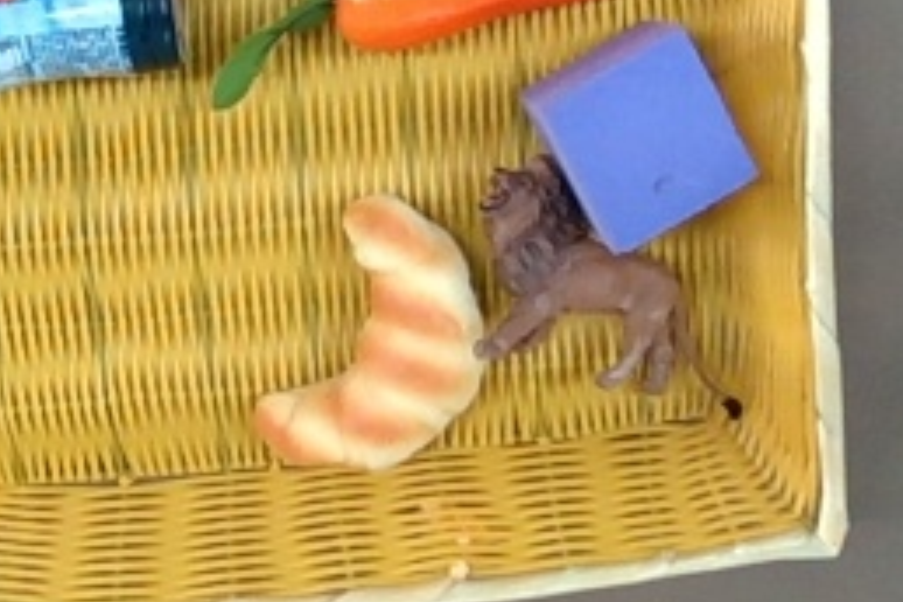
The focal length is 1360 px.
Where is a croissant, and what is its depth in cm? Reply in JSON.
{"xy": [418, 372], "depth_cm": 52.6}
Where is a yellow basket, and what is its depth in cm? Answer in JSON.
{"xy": [50, 285], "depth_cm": 55.7}
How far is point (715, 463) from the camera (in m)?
0.54
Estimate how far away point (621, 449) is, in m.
0.56
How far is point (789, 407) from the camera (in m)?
0.52
